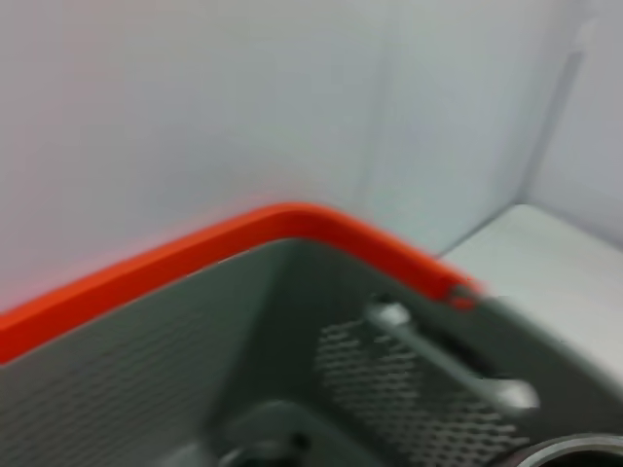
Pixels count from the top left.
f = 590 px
* **the storage bin @ (146,388) depth from viewpoint (centimetres):** 37.6
* **far object the spot at (376,175) vs the spot at (113,413):** spot at (376,175)
* **camera-to-spot at (430,121) distance (centimetres):** 51.8
* **lens-to-spot at (608,118) distance (centimetres):** 70.0
